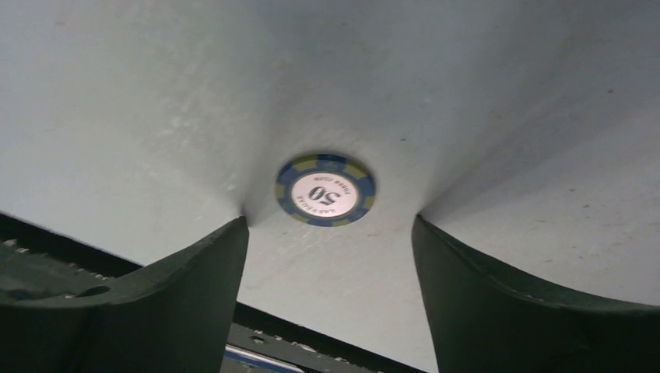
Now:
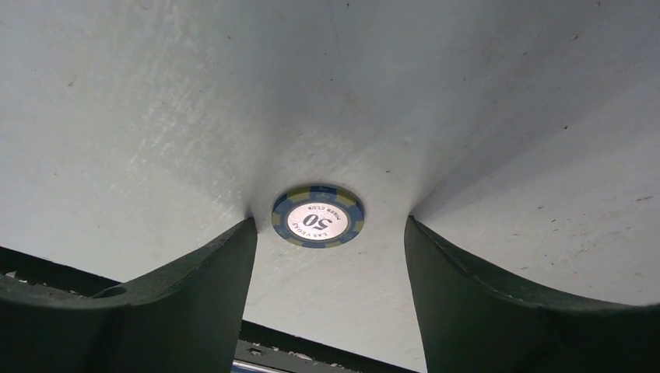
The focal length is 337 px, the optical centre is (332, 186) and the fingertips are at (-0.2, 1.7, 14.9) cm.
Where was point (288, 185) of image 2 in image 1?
[293, 152]
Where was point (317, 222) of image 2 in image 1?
[324, 196]
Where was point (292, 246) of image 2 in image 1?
[296, 224]
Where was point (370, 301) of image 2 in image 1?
[379, 291]
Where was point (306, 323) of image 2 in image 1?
[310, 311]
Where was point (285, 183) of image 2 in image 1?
[290, 150]
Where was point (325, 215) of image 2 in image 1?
[333, 188]
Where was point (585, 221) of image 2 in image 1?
[622, 209]
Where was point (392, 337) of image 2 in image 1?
[401, 332]
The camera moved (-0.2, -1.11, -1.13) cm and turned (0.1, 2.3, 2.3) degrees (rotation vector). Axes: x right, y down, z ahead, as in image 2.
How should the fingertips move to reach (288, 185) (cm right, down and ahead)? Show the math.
In image 1: (293, 152)
Lens distortion: small
With the camera's turn undone = (293, 152) rotated by (-0.1, -2.3, -2.3) degrees = (278, 154)
Parallax in y = 154 - 185 = -31 px
Pixels from centre = 154 - 186 = -32 px
Depth = (focal length * move down - pixels from centre * move ahead) / parallax = (337 * (-1.11) - (-32) * (-1.13)) / (-31) = (-374.07 - 36.16) / (-31) = -410.23 / (-31) = 13.2 cm
Right of the camera = (x - centre x) * depth / focal length = (288 - 332) * 13.2 / 337 = -1.7 cm
Down from the camera = (y - centre y) * depth / focal length = (185 - 186) * 13.2 / 337 = 0.0 cm
From the fingertips = (right, down, depth) - fingertips = (-1.7, 0.0, 13.2) - (-0.2, 1.7, 14.9) = (-1.5, -1.7, -1.7) cm
Is that point where the fingertips would close? no
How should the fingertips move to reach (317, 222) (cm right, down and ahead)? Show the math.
In image 1: (324, 196)
Lens distortion: small
With the camera's turn undone = (324, 196) rotated by (-0.1, -2.3, -2.3) degrees = (311, 197)
Parallax in y = 197 - 222 = -25 px
Pixels from centre = 197 - 186 = 11 px
Depth = (focal length * move down - pixels from centre * move ahead) / parallax = (337 * (-1.11) - 11 * (-1.13)) / (-25) = (-374.07 - (-12.43)) / (-25) = -361.64 / (-25) = 14.5 cm
Right of the camera = (x - centre x) * depth / focal length = (317 - 332) * 14.5 / 337 = -0.6 cm
Down from the camera = (y - centre y) * depth / focal length = (222 - 186) * 14.5 / 337 = 1.5 cm
From the fingertips = (right, down, depth) - fingertips = (-0.6, 1.5, 14.5) - (-0.2, 1.7, 14.9) = (-0.4, -0.2, -0.4) cm
Is that point where the fingertips would close? yes
